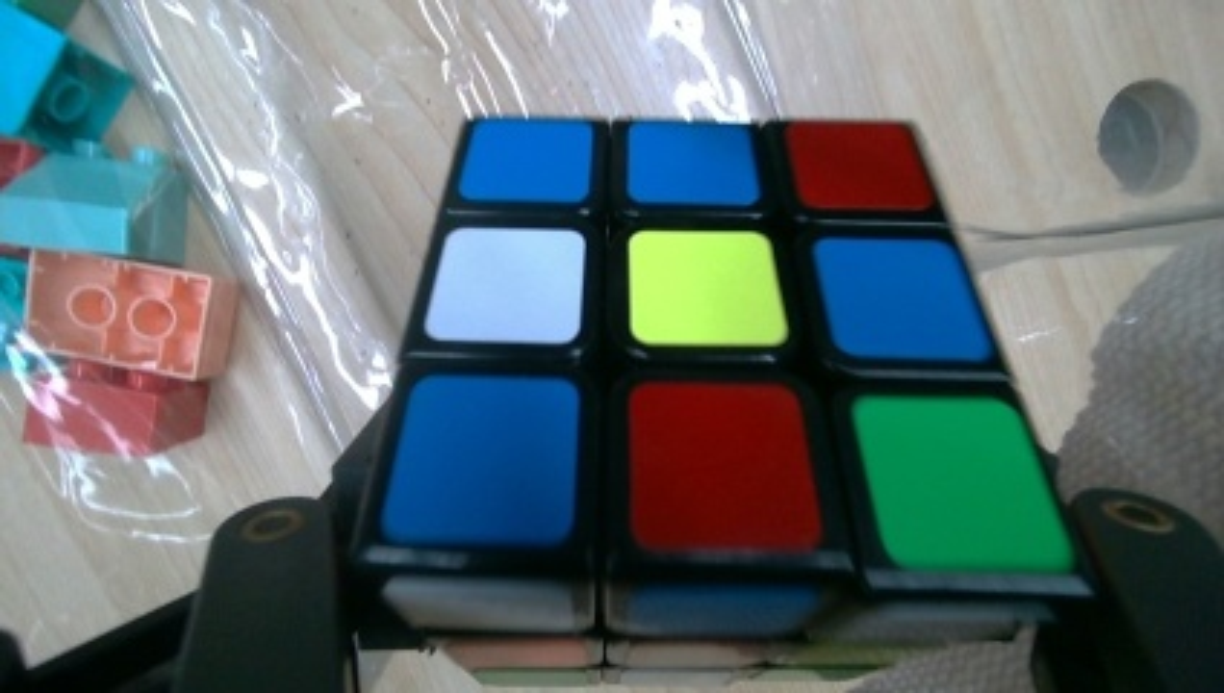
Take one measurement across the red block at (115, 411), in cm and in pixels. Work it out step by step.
True size ≈ 2.3 cm
Edges: (111, 451), (120, 371)
Apparent size = sqrt((120 - 111)^2 + (451 - 371)^2) = 81 px
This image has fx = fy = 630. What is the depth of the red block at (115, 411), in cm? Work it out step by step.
Distance = focal length * true size / apparent size = 630 * 2.3 / 81 = 17.9 cm
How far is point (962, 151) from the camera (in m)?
0.25
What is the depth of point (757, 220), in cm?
8.4
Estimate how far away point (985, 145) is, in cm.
25.2
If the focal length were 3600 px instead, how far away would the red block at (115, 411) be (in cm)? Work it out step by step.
Distance = focal length * true size / apparent size = 3600 * 2.3 / 81 = 102.2 cm
